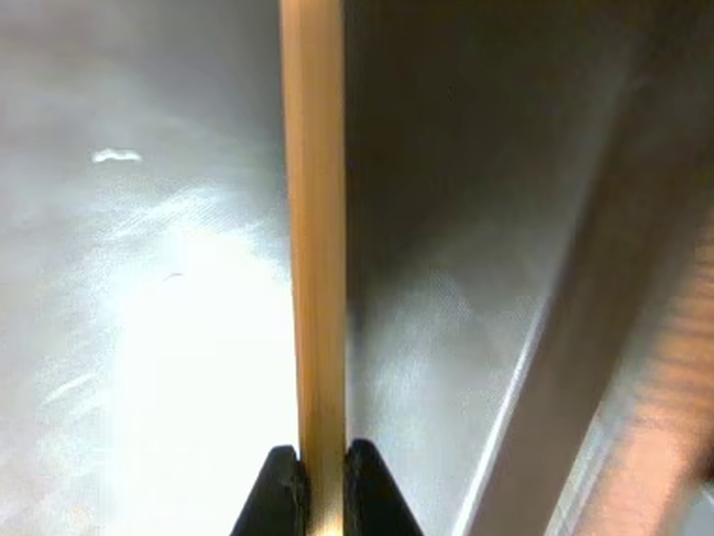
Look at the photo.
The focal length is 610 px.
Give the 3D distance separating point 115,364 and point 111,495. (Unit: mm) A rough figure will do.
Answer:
Point 111,495 lies at a distance from point 115,364 of about 36 millimetres.
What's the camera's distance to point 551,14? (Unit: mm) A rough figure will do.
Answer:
The camera is separated from point 551,14 by 99 millimetres.
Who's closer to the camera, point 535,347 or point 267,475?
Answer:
Comparing point 535,347 and point 267,475, the smaller distance from the camera belongs to point 267,475.
